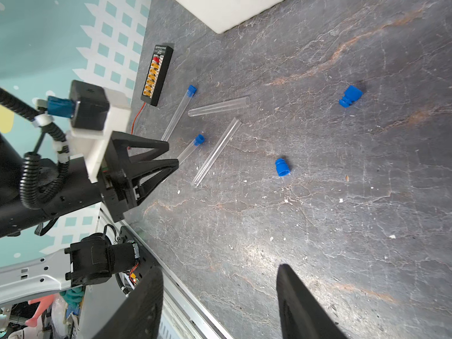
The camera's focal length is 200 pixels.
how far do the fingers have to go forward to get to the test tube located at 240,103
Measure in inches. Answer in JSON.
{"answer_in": 10.9}
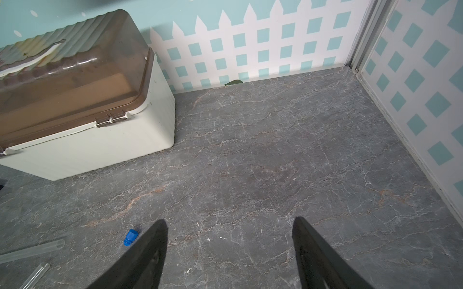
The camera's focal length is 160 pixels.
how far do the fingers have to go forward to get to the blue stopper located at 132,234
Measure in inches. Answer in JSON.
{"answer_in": 4.7}
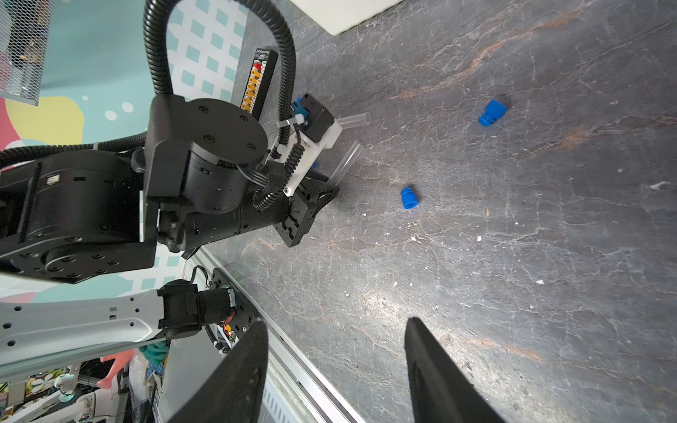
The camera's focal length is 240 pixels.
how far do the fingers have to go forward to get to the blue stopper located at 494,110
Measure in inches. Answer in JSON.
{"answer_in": 6.8}
